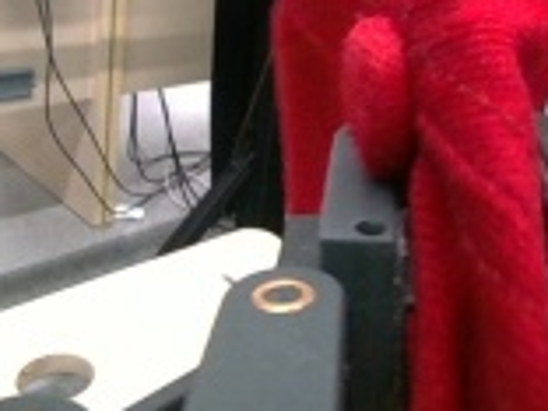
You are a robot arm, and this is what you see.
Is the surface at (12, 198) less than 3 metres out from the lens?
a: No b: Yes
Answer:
b
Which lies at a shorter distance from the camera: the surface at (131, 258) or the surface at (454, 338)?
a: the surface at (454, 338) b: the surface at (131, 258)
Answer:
a
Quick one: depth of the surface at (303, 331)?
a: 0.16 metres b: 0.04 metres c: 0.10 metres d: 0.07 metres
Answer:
d
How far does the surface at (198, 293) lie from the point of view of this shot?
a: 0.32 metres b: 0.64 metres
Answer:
b
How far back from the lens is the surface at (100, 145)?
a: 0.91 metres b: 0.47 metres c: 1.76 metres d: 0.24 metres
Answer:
c
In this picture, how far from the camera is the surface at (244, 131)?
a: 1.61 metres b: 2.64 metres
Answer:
a
